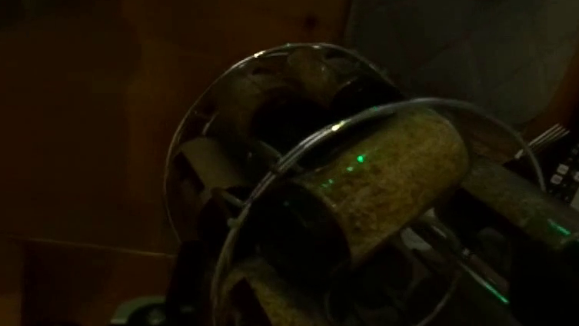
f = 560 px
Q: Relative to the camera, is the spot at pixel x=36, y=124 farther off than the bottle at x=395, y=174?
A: yes
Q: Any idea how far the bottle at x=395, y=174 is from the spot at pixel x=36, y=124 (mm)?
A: 236 mm
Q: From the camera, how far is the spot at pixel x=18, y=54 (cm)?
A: 32.9 cm
